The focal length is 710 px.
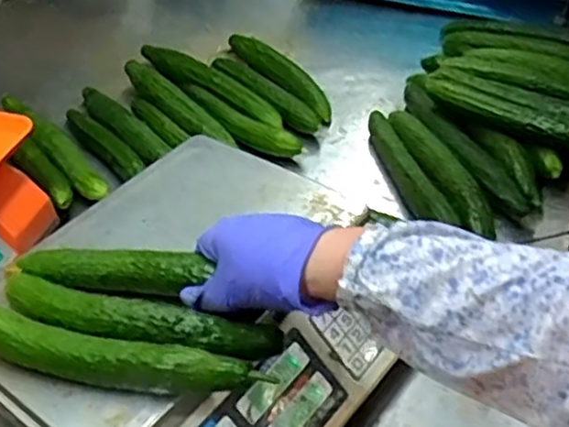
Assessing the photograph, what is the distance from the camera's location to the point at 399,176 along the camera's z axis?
816 mm

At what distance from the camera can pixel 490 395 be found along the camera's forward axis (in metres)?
0.430

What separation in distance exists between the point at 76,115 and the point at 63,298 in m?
0.475

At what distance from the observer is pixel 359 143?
2.982 feet

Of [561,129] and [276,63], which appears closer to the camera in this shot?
[561,129]

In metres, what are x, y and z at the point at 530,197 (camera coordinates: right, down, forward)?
(0.273, -0.018, 0.788)

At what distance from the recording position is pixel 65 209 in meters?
0.805

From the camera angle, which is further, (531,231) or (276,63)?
(276,63)

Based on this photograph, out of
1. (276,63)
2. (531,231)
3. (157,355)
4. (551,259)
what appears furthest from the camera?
(276,63)

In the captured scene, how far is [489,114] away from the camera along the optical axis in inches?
33.11

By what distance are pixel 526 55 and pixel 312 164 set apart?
1.033ft

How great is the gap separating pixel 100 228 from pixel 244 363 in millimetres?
242

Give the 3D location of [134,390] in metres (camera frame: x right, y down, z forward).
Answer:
(-0.108, 0.127, 0.504)

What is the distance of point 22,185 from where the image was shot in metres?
0.765

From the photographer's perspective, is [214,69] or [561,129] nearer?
[561,129]

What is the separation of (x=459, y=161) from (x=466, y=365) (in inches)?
16.83

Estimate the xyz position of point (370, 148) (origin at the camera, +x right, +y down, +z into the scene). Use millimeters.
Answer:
(109, -82, 893)

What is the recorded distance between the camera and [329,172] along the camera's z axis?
87.7 centimetres

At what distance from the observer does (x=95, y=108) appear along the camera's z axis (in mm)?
956

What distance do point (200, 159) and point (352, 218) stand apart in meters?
0.184

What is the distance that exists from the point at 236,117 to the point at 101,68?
274 millimetres

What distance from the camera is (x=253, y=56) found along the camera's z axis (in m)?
1.023

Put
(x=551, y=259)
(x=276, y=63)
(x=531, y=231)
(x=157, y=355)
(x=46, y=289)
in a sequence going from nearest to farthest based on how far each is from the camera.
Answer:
(x=551, y=259) → (x=157, y=355) → (x=46, y=289) → (x=531, y=231) → (x=276, y=63)
